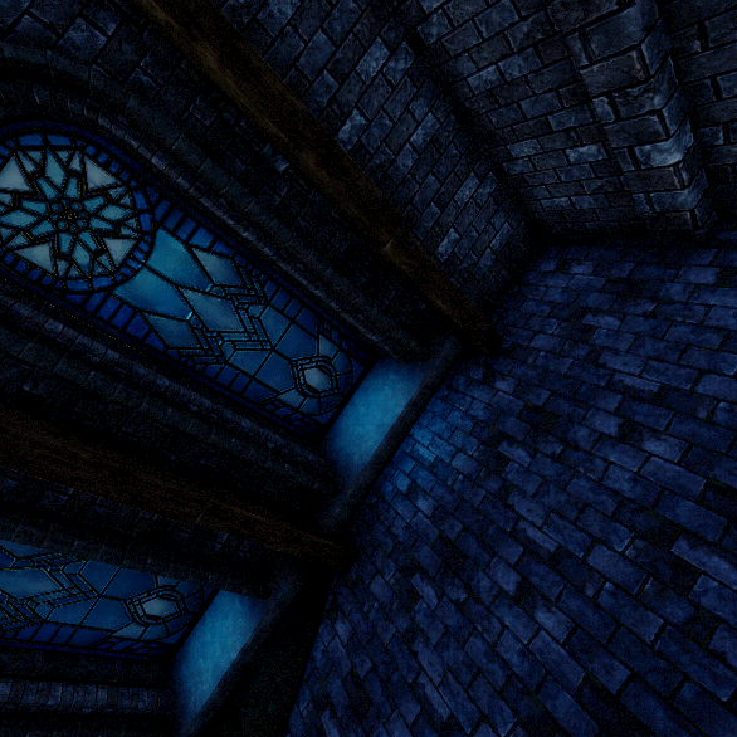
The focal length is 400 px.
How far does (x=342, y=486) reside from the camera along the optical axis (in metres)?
4.22

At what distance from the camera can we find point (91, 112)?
2.62 meters

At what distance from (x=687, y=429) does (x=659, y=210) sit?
1.93m

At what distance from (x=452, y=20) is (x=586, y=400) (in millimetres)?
3310

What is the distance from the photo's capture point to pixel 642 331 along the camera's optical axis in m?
3.55

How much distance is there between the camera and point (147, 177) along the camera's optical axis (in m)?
3.23

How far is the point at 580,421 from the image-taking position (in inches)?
138

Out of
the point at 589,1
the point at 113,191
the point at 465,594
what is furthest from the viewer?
the point at 465,594

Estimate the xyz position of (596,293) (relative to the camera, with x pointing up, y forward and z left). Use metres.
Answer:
(0.74, 4.06, -2.27)

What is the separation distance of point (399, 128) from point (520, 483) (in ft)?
11.2

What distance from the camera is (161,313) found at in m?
3.54

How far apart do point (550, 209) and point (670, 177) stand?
1.34 metres

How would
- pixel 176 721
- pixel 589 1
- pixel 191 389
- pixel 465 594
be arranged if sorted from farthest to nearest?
pixel 176 721 > pixel 191 389 > pixel 465 594 > pixel 589 1

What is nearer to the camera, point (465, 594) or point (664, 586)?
point (664, 586)

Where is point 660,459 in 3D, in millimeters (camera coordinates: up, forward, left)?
(-665, 2969, -2123)

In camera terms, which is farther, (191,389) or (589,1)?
(191,389)

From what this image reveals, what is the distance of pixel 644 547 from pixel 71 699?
506 centimetres

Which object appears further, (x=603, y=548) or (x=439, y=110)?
(x=439, y=110)

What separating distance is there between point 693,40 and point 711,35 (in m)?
0.09

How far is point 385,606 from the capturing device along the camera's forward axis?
3.87m

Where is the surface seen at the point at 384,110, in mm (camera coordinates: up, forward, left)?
(2316, 3621, -136)

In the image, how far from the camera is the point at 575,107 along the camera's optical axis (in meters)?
3.26

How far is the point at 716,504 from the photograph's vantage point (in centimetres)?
264
